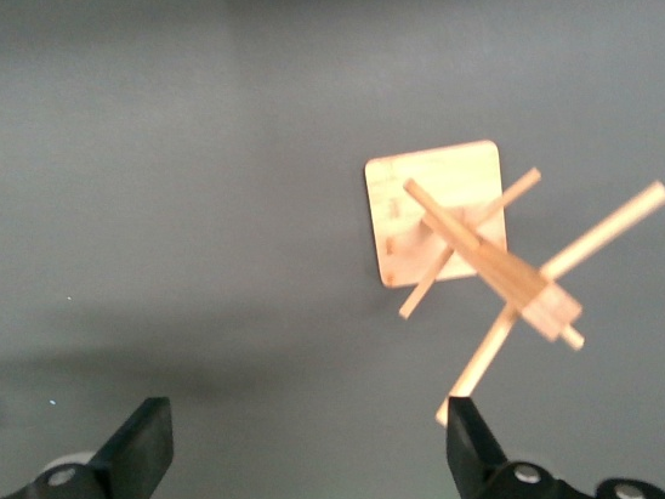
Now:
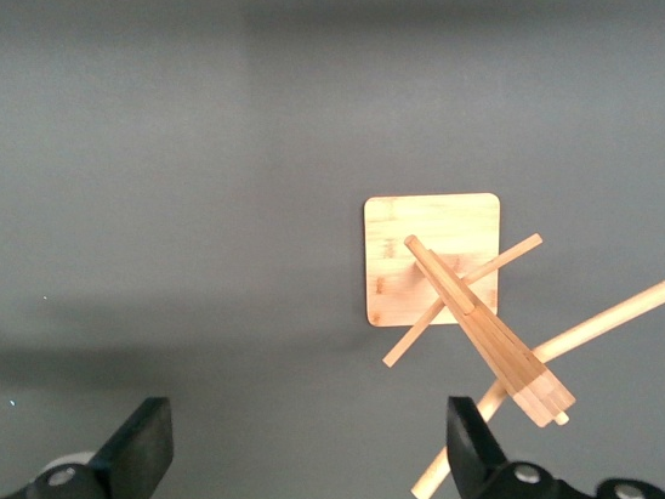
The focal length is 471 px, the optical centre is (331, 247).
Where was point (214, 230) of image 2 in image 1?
[221, 212]
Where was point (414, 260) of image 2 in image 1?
[419, 214]
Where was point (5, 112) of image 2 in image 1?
[6, 122]
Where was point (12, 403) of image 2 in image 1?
[52, 403]
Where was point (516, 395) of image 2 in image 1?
[525, 310]
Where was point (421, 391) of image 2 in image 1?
[443, 345]
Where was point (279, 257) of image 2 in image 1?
[288, 231]
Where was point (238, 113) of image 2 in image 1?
[230, 94]
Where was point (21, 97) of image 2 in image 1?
[19, 106]
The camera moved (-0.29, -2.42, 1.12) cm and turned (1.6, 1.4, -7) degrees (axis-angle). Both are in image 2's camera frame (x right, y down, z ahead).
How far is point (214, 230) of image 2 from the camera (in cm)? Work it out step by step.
In image 1: (221, 212)
Lens distortion: small
With the camera's turn undone = (221, 212) rotated by (-1.6, -1.4, 7) degrees = (213, 211)
Parallax in y = 211 - 230 = -19 px
Pixels from centre = 211 - 247 = -36 px
Depth = (focal length * move down - pixels from centre * move ahead) / parallax = (471 * (-2.42) - (-36) * 1.12) / (-19) = (-1139.82 - (-40.32)) / (-19) = -1099.5 / (-19) = 57.9 cm
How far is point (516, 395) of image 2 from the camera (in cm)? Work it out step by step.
In image 1: (525, 310)
Lens distortion: small
With the camera's turn undone = (525, 310) rotated by (-1.6, -1.4, 7) degrees = (503, 345)
Parallax in y = 345 - 395 = -50 px
Pixels from centre = 345 - 247 = 98 px
Depth = (focal length * move down - pixels from centre * move ahead) / parallax = (471 * (-2.42) - 98 * 1.12) / (-50) = (-1139.82 - 109.76) / (-50) = -1249.58 / (-50) = 25.0 cm
